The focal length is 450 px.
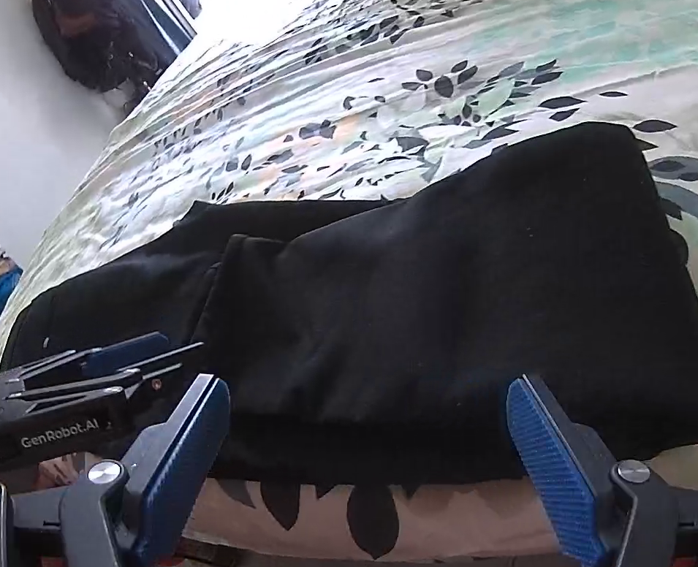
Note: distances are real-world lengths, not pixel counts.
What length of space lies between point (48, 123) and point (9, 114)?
0.902 ft

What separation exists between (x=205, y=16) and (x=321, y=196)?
339.0 cm

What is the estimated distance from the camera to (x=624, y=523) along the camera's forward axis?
2.42 inches

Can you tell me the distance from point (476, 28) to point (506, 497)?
20.55 inches

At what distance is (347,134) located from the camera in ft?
1.446

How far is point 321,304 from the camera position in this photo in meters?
0.263

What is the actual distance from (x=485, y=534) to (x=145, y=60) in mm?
2863

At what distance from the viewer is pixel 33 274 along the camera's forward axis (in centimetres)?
73.7

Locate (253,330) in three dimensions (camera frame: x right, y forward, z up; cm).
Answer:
(-6.0, 27.5, -3.0)

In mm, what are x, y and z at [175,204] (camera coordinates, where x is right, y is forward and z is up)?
(-215, 522, 95)

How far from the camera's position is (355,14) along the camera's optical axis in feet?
2.373

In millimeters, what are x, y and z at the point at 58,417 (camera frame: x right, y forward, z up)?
(-115, 145, -54)

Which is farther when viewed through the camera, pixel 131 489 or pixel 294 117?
pixel 294 117

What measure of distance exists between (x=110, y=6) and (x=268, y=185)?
97.46 inches

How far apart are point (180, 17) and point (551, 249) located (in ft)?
10.686

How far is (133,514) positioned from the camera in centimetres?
6.8

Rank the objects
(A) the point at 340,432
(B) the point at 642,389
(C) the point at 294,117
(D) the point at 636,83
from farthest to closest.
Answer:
1. (C) the point at 294,117
2. (D) the point at 636,83
3. (A) the point at 340,432
4. (B) the point at 642,389

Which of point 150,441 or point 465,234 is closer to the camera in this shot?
point 150,441

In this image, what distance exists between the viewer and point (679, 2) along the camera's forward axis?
0.326 m

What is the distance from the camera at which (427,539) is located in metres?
0.196

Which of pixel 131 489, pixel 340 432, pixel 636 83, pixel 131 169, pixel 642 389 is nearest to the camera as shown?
pixel 131 489

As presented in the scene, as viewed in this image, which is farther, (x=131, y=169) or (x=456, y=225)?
(x=131, y=169)

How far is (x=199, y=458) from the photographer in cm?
9.6
